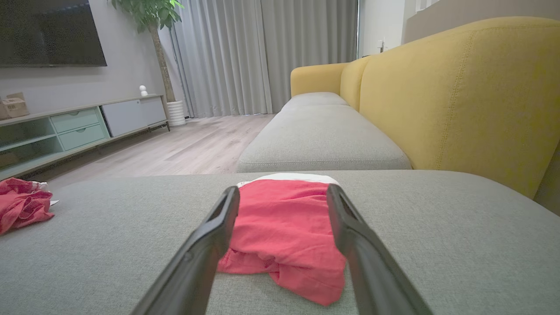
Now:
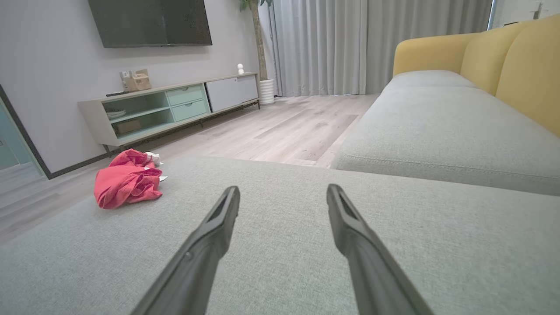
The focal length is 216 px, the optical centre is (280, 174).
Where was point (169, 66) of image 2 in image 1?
[52, 89]
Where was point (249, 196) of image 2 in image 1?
[146, 201]
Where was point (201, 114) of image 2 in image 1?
[98, 140]
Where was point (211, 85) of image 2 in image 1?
[108, 109]
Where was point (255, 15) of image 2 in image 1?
[155, 38]
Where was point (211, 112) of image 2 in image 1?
[111, 137]
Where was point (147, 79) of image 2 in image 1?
[23, 104]
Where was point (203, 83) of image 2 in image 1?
[98, 106]
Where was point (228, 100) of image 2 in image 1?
[130, 124]
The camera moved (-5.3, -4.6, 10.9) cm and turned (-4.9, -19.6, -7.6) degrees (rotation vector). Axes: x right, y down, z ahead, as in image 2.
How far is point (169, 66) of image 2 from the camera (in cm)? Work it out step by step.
Match in image 1: (52, 89)
Lens distortion: too large to triangulate
Depth by eye ≈ 226.6 cm
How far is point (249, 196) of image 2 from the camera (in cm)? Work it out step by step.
Match in image 1: (146, 201)
Lens distortion: small
Without the rotation = (146, 201) rotated by (4.9, 19.6, 7.6) degrees = (233, 169)
Parallax in y = 169 - 196 = -27 px
Pixels from centre = 169 - 174 = -5 px
Depth = (focal length · move down - pixels from centre · move ahead) / parallax = (216 · (-4.6) - (-5) · 10.9) / (-27) = (-993.6 - (-54.5)) / (-27) = -939.1 / (-27) = 34.8 cm
